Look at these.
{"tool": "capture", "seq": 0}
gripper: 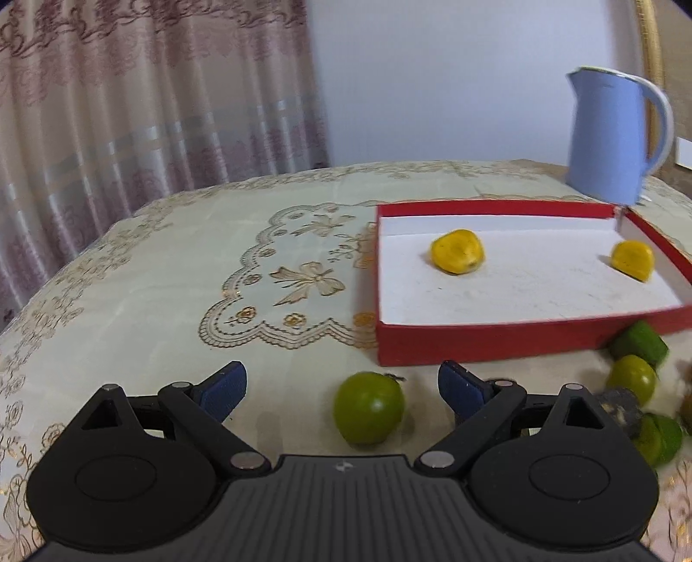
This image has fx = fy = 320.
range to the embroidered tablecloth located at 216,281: 304 millimetres.
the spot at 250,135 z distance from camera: 993 millimetres.
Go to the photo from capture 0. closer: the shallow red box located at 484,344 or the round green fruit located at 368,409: The round green fruit.
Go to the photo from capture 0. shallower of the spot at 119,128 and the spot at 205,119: The spot at 119,128.
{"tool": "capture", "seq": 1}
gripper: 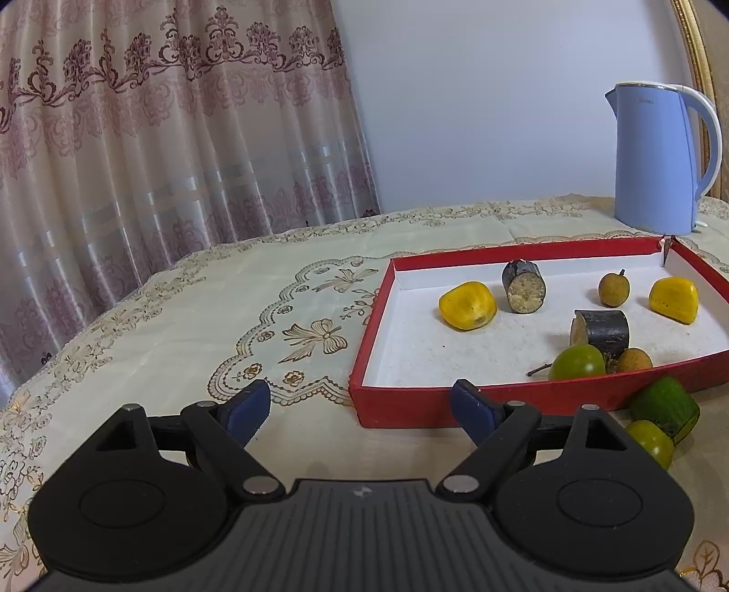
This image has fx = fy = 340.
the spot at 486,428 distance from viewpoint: 100 millimetres.
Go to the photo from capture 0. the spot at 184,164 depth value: 859 millimetres.
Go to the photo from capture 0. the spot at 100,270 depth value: 373 millimetres.
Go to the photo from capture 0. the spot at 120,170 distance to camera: 694 millimetres.
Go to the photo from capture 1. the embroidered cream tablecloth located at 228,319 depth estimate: 375 millimetres.
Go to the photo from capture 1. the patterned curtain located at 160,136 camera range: 732 millimetres.
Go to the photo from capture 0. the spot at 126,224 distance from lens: 550 millimetres.
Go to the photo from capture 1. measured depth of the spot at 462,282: 328 millimetres.
